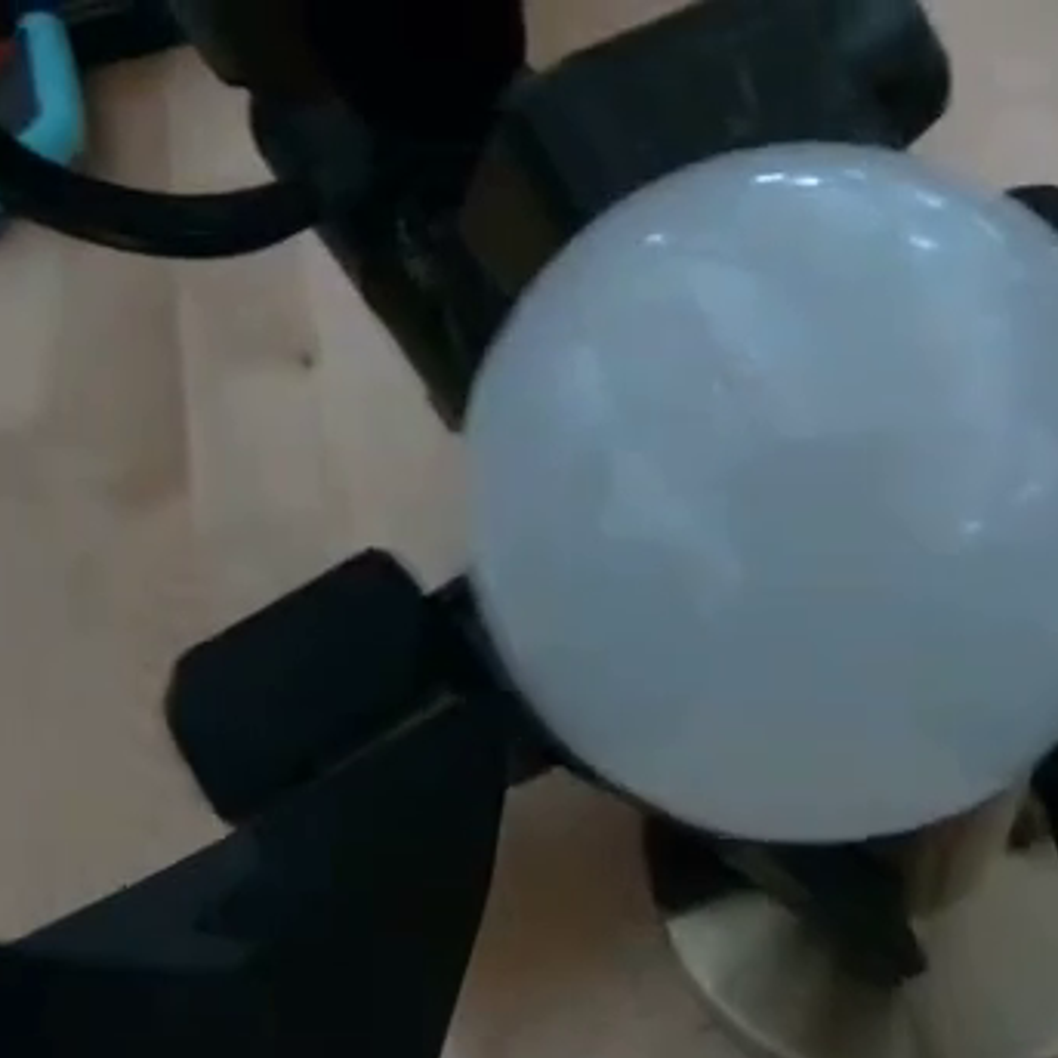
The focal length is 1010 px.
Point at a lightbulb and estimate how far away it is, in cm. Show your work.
Pixel: (815, 448)
Endpoints: (815, 146), (815, 840)
Size in pixels = 840 − 146 = 694 px
Physical size ≈ 6.0 cm
Distance from the camera = focal length × physical size / size in pixels = 1010 × 6.0 / 694 = 8.7 cm
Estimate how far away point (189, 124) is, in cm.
39.9
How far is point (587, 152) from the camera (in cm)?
11.8
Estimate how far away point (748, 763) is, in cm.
8.7
